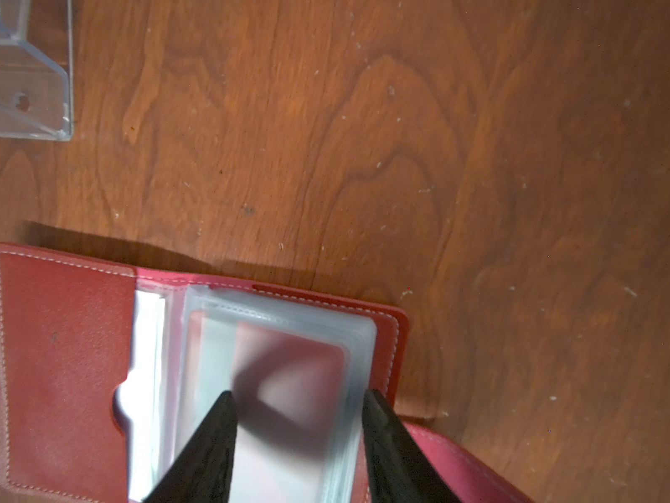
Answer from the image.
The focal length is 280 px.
1. Which item is farther from the fingertips of the robot's gripper, the reddish card at (292, 361) or the holder at (62, 361)?
the holder
2. To bring the holder at (62, 361) to the sleeves at (279, 317), is the motion to the right or to the left in the image?
right
3. Which vertical direction in image space increases the gripper's clearance from the sleeves at (279, 317)?
down
